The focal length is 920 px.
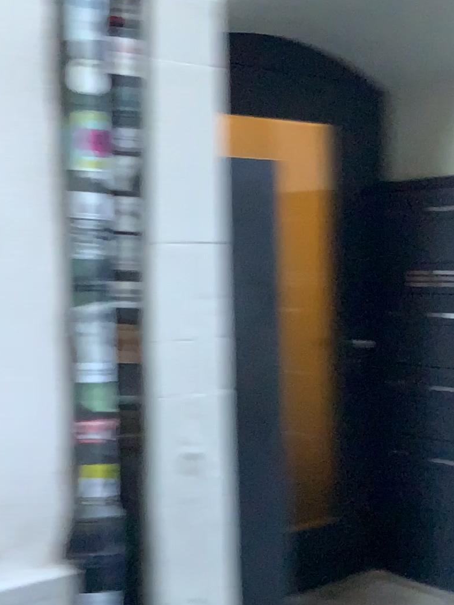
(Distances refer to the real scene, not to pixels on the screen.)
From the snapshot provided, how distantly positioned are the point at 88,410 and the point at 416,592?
6.34 ft

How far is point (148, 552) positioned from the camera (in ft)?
8.21

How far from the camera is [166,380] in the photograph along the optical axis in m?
2.58

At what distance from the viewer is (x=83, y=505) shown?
251cm

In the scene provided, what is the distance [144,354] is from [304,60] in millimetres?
1592

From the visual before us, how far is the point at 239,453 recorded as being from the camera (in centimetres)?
268

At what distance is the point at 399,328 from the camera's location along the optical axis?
3703 mm

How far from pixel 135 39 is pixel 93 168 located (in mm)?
402

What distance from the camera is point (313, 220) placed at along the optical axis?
3005 millimetres

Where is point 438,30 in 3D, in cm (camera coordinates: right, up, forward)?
(81, 105, 356)

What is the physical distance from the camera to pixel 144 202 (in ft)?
8.40

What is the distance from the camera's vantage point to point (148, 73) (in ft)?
8.28

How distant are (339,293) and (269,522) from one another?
51.9 inches

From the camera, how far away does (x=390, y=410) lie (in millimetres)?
3782

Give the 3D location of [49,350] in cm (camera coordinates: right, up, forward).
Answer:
(-46, -12, 237)

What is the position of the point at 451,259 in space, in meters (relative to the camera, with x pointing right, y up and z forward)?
(0.94, 0.18, 3.88)
